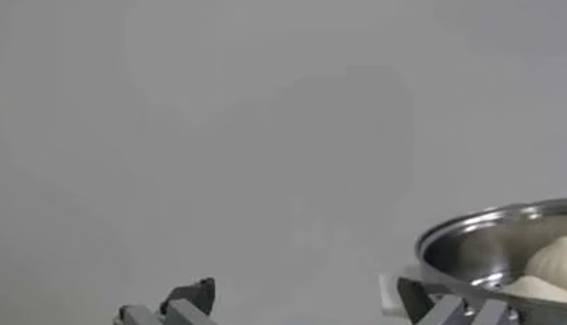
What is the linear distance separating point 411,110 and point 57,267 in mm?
563

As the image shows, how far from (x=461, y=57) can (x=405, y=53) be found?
0.078 meters

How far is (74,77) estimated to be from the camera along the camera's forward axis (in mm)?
645

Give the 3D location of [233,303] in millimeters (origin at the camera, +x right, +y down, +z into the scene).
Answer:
(-74, 211, 680)

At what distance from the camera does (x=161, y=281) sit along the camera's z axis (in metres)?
0.676

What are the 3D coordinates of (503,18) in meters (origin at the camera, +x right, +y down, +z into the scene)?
(0.301, -0.196, 0.638)

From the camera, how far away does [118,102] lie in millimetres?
649

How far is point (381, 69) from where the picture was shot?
0.645 m

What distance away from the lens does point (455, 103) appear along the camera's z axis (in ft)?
2.131

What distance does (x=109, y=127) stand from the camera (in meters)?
0.653

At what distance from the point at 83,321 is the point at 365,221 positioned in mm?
450

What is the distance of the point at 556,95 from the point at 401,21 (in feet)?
0.794

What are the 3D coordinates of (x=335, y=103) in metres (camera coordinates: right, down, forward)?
(0.073, -0.081, 0.650)

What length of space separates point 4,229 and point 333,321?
0.505 m

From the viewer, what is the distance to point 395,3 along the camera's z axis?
0.636 metres

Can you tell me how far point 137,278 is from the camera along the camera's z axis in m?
0.676

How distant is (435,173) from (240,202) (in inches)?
11.07

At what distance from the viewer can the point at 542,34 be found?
64.0 cm
